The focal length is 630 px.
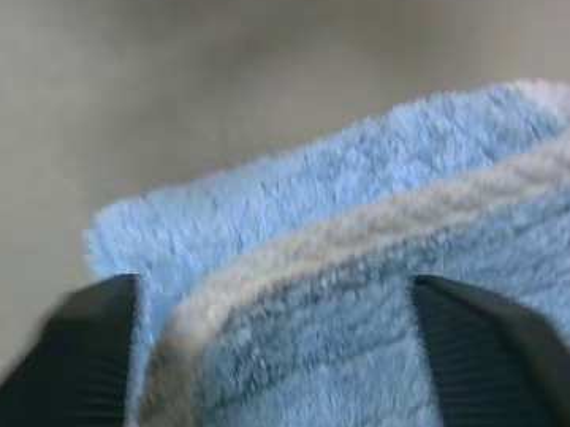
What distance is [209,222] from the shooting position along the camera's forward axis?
0.127m

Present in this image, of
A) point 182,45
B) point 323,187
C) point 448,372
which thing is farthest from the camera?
point 182,45

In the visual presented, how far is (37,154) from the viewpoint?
0.520 feet

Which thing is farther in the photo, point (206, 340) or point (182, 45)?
point (182, 45)

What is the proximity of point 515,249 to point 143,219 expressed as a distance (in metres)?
0.075

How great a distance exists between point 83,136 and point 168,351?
87 millimetres

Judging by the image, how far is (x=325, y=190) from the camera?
0.129m

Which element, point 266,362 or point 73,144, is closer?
point 266,362

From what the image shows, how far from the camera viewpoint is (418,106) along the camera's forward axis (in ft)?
0.484

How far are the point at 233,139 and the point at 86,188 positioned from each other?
0.042m

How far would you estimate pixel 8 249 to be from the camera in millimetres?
143

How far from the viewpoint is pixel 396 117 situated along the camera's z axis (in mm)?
146

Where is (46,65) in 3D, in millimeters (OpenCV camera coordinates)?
(-69, -43, 174)

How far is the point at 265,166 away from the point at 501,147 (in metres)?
0.049

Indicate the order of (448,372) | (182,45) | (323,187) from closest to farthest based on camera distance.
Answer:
(448,372) < (323,187) < (182,45)

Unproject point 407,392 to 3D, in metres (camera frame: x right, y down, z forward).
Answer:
(0.021, 0.031, 0.109)

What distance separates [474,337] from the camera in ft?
0.284

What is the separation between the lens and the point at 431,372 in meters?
0.097

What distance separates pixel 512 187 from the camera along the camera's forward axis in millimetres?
117

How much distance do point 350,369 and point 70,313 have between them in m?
0.050

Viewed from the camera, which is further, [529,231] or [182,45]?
[182,45]

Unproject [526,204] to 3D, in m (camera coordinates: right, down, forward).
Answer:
(0.043, -0.002, 0.118)

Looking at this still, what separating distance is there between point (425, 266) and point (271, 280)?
28mm
